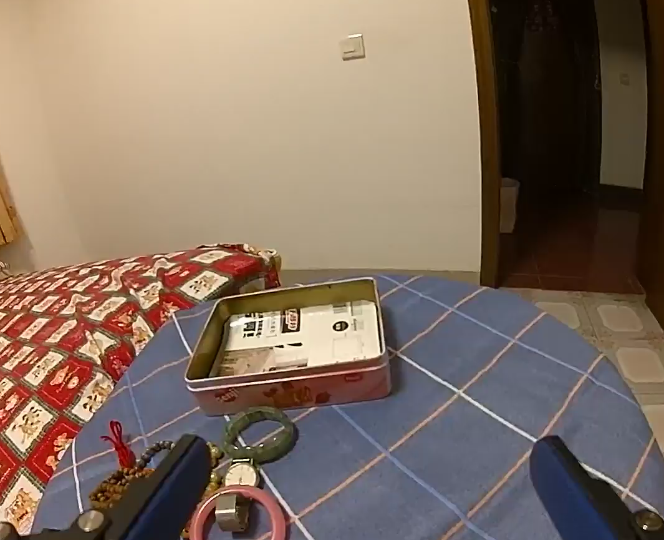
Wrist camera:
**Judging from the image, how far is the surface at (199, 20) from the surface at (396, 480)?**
6.0 feet

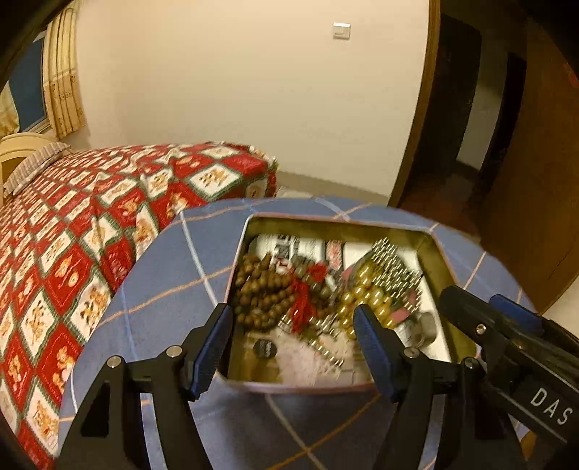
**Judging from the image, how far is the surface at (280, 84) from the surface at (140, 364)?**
4.4 feet

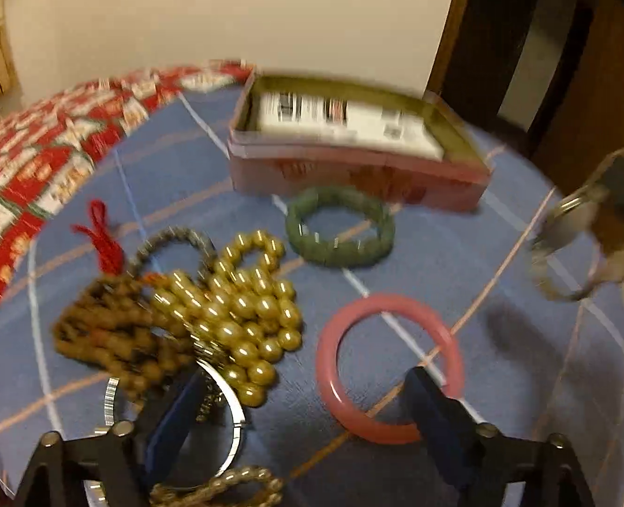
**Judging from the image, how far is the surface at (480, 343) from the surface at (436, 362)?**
0.1 feet

